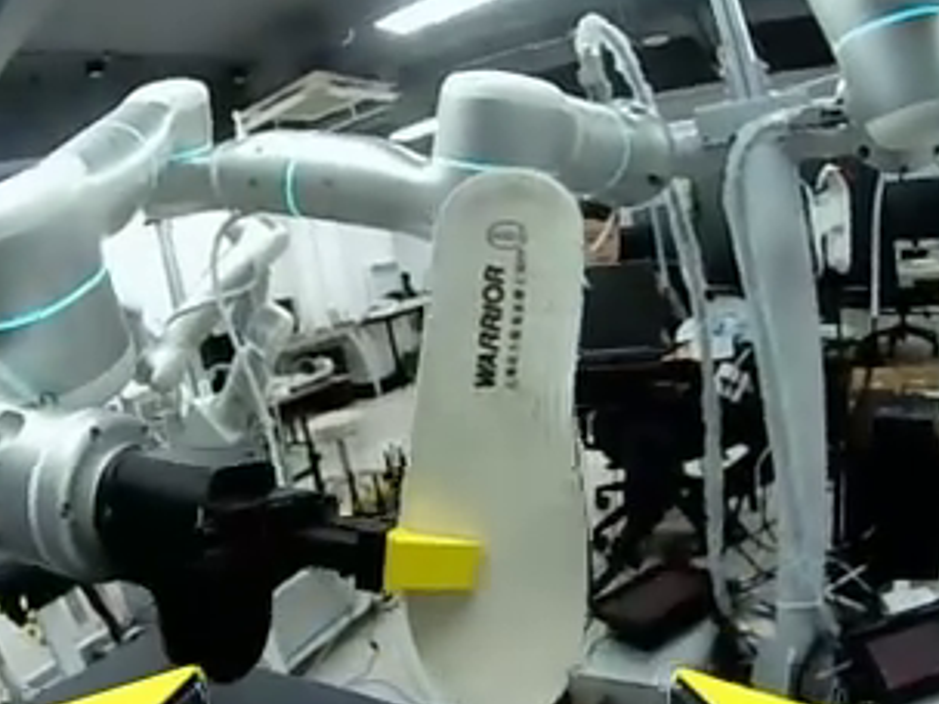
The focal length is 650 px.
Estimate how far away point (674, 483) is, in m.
2.027
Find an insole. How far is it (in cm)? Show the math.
Position in the image: (492, 449)
Edges: (412, 450), (576, 450)
Span in pixels = 576 - 412 = 164 px
Physical span ≈ 7.1 cm
Distance from the camera = focal length × physical span / span in pixels = 650 × 7.1 / 164 = 28.1 cm
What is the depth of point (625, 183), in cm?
78.4
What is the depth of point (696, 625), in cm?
119.7
